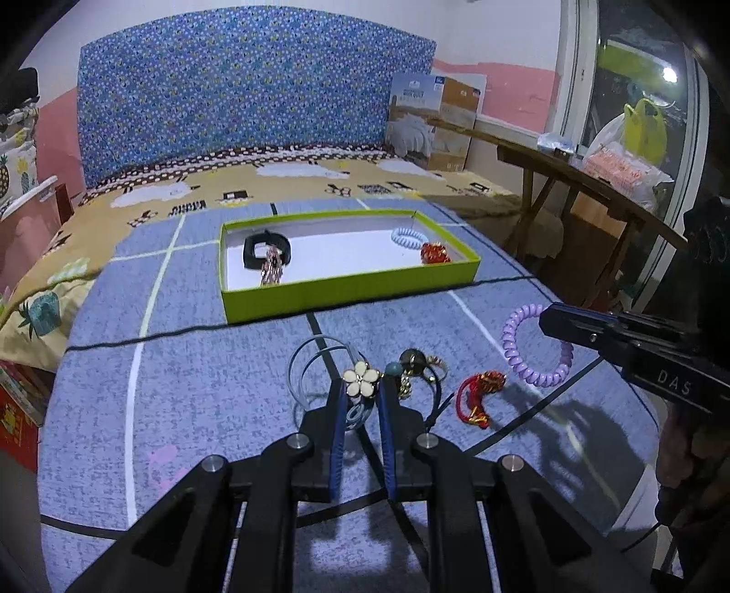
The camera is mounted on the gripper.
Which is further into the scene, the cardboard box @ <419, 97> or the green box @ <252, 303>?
the cardboard box
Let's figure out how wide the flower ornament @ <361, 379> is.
1.5 cm
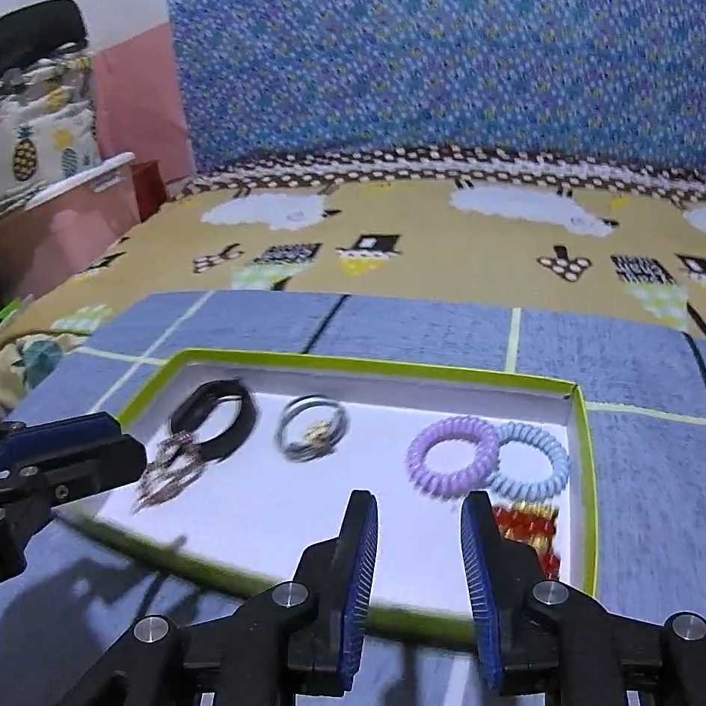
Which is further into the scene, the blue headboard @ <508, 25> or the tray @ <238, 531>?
the blue headboard
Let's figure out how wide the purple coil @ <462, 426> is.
5.1 cm
